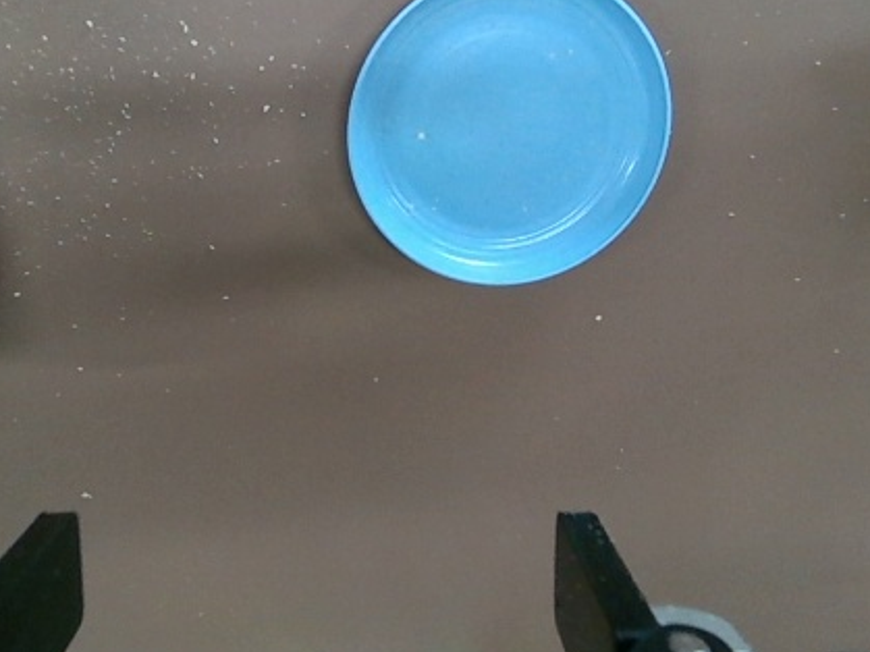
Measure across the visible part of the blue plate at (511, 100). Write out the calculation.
Actual size ≈ 19.8 cm
Opposite edges: (349, 123), (669, 123)
Size in the image = 669 − 349 = 320 px
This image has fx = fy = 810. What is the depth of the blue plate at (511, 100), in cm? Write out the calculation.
Depth = focal length × actual size ÷ size in the image = 810 × 19.8 ÷ 320 = 50.1 cm
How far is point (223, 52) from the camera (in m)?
0.48
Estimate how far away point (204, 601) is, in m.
0.61
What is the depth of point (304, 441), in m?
0.57
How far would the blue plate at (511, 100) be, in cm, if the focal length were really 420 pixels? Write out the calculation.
Depth = focal length × actual size ÷ size in the image = 420 × 19.8 ÷ 320 = 26.0 cm
